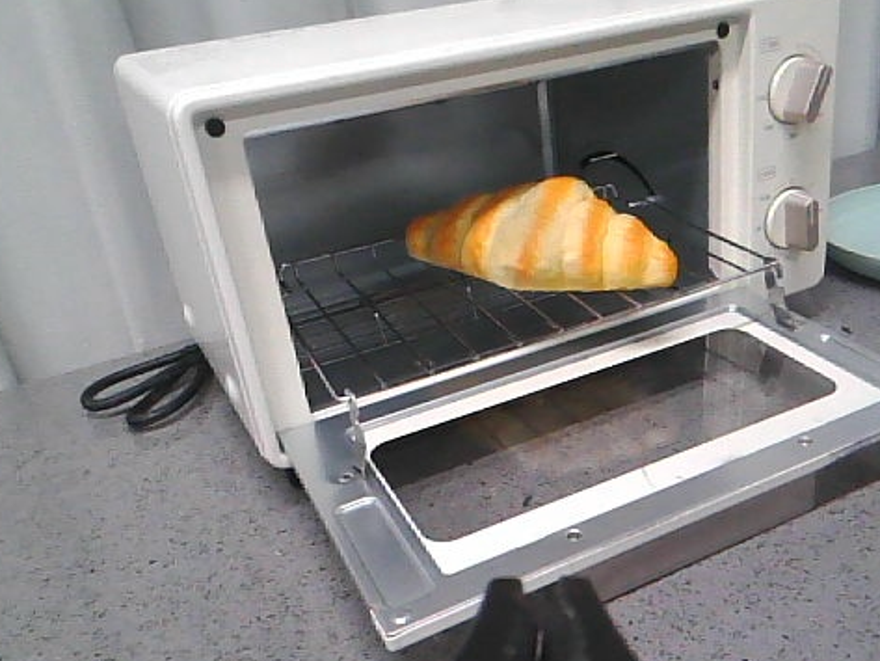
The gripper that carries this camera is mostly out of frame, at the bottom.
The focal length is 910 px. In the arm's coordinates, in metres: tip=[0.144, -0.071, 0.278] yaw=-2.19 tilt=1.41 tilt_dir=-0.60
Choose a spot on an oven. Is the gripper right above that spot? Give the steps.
Oven: at (477, 431)
Spot straight below the gripper: below the picture
Offset right in the picture ≈ -0.049 m
Offset up in the picture ≈ 0.346 m
Picture right, in the arm's axes = (cos(yaw), sin(yaw)) = (cos(-2.19), sin(-2.19)) = (-0.580, -0.814)
Picture up, in the arm's axes = (-sin(yaw), cos(yaw)) = (0.814, -0.580)
Move = offset right × picture right + offset up × picture up = -0.049 × (-0.580, -0.814) + 0.346 × (0.814, -0.580) = (0.310, -0.161) m
New position = tip + move = (0.144, -0.071) + (0.310, -0.161) = (0.454, -0.232) m
Length of the move = √(0.310² + (-0.161)²) = 0.349 m
Lined up (within 0.02 m)? 0.349 ≥ 0.02, so no
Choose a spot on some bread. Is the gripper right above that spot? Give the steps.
Bread: at (540, 235)
Spot straight below the gripper: below the picture
Offset right in the picture ≈ -0.003 m
Offset up in the picture ≈ 0.358 m
Picture right, in the arm's axes = (cos(yaw), sin(yaw)) = (cos(-2.19), sin(-2.19)) = (-0.580, -0.814)
Picture up, in the arm's axes = (-sin(yaw), cos(yaw)) = (0.814, -0.580)
Move = offset right × picture right + offset up × picture up = -0.003 × (-0.580, -0.814) + 0.358 × (0.814, -0.580) = (0.293, -0.205) m
New position = tip + move = (0.144, -0.071) + (0.293, -0.205) = (0.437, -0.276) m
Length of the move = √(0.293² + (-0.205)²) = 0.358 m
Lined up (within 0.02 m)? 0.358 ≥ 0.02, so no
